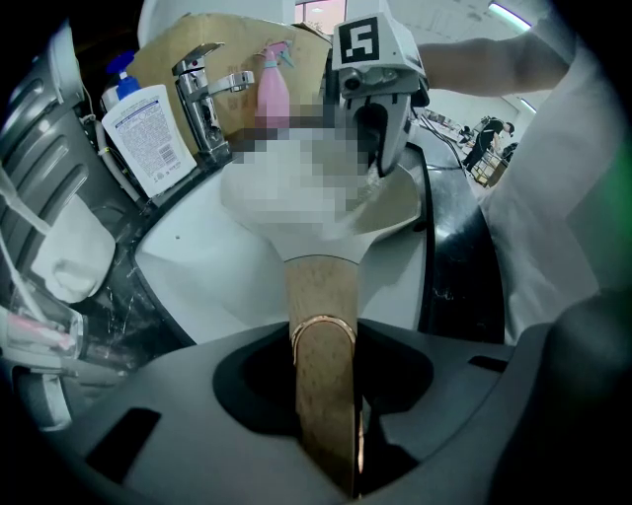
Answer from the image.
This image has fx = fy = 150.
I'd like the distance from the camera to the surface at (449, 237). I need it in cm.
I'd estimate 12.6 centimeters.
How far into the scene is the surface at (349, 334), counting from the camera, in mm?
Close to 74 millimeters.
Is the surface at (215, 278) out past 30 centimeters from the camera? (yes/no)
no
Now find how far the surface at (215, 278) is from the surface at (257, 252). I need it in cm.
They're about 6.0 centimeters apart.
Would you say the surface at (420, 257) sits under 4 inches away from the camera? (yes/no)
no
